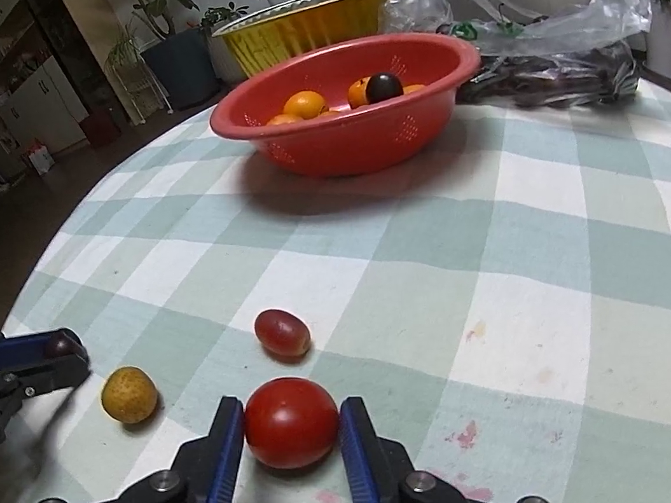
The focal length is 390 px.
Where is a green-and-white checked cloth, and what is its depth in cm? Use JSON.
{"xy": [558, 303], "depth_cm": 13.4}
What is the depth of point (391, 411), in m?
0.134
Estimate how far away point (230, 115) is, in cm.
26.0
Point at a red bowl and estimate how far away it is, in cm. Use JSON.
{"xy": [367, 139], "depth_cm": 19.8}
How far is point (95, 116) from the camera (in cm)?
262.6
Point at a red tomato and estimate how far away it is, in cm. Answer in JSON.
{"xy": [289, 414], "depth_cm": 11.8}
